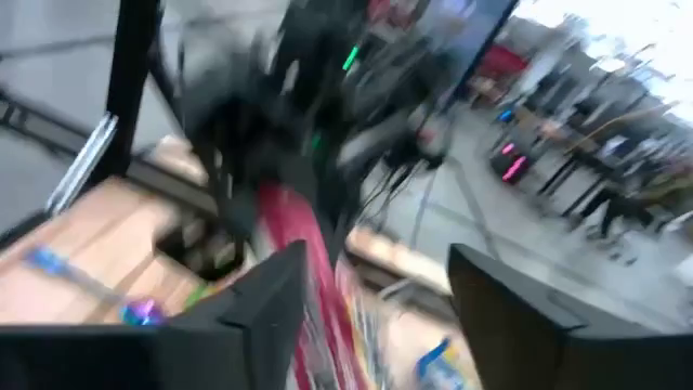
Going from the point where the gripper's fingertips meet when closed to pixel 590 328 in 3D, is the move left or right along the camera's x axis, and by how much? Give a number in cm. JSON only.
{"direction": "right", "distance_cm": 3.0}

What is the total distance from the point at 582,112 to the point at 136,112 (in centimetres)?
538.7

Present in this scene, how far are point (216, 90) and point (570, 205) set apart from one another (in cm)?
575.8

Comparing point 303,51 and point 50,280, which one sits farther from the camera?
point 50,280

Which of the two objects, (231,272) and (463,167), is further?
(463,167)

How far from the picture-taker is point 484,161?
5.237 metres

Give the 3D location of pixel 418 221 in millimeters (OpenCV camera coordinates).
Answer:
(605, 209, 2965)

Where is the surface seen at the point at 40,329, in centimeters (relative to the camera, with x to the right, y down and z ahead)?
(-3.1, 1.3, 3.5)

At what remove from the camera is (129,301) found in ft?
1.449

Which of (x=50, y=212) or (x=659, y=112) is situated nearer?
(x=50, y=212)

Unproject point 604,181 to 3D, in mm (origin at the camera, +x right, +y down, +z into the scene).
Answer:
(3386, -200, 4571)

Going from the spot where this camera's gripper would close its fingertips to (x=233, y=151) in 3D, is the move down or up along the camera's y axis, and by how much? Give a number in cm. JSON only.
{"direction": "up", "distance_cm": 4.6}

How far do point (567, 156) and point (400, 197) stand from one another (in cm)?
302.9

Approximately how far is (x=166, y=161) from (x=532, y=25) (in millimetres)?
5346

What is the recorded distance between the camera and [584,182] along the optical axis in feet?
15.886

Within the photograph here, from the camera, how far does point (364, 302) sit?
62.9 cm

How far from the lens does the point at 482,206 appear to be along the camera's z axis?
387.2cm

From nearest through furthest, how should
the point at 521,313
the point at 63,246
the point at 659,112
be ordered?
1. the point at 521,313
2. the point at 63,246
3. the point at 659,112

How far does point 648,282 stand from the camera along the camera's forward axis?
172.80 inches

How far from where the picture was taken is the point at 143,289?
0.463 m

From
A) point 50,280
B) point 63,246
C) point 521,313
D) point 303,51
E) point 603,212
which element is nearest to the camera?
point 521,313

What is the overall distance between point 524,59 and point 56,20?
5.144 m

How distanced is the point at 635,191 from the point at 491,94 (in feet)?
7.395

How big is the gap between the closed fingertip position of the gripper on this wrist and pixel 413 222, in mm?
2859

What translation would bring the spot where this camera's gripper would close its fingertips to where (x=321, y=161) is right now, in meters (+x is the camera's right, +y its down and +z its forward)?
(-0.026, -0.039, 0.102)

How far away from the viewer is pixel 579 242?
4.469m

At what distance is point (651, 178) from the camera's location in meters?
4.325
